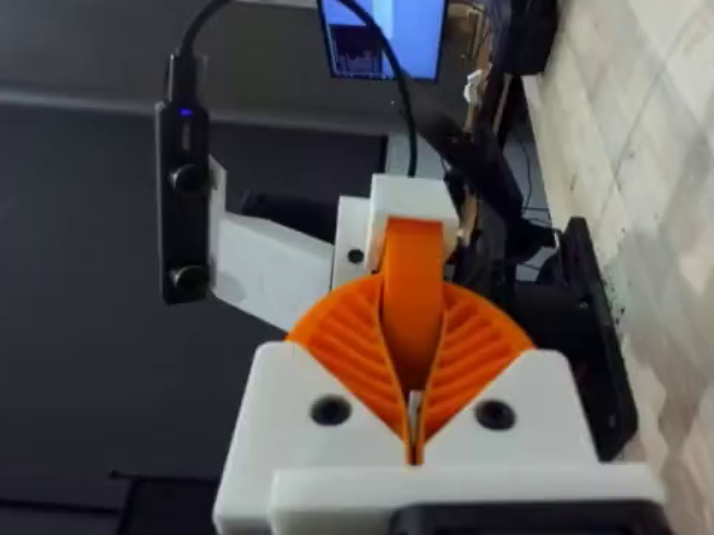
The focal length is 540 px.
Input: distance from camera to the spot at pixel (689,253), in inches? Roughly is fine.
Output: 12
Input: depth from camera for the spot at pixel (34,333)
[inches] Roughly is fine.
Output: 110
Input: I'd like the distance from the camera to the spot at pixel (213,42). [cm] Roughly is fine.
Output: 382
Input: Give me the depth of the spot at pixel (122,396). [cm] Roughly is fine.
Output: 261
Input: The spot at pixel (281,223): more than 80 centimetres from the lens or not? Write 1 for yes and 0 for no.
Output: 0
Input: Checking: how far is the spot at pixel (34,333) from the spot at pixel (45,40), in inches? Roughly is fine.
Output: 80
